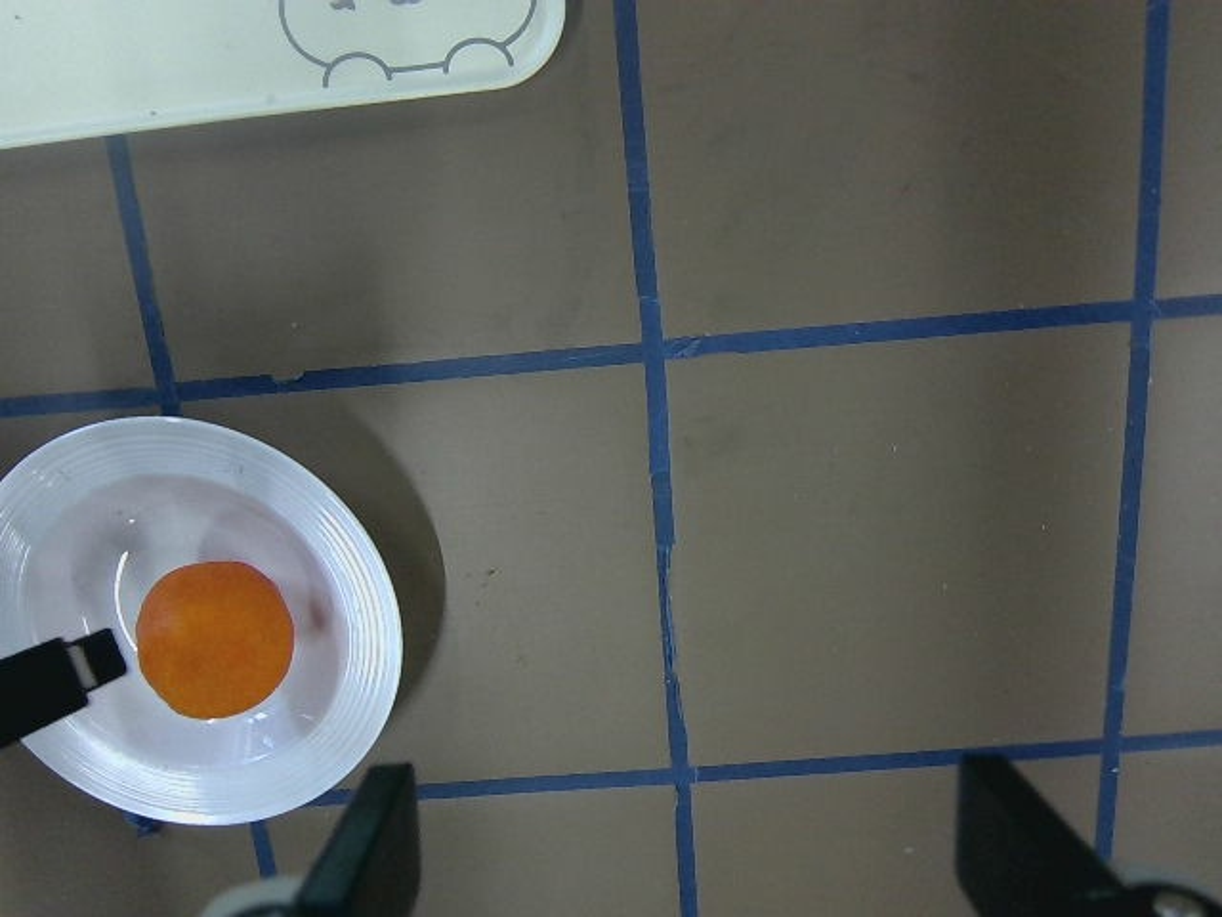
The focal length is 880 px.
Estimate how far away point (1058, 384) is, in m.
0.438
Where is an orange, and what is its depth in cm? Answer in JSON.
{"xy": [214, 629], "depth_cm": 42.6}
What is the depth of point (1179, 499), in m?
0.452
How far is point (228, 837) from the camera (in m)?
0.514
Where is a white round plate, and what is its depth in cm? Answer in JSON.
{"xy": [125, 501], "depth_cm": 44.0}
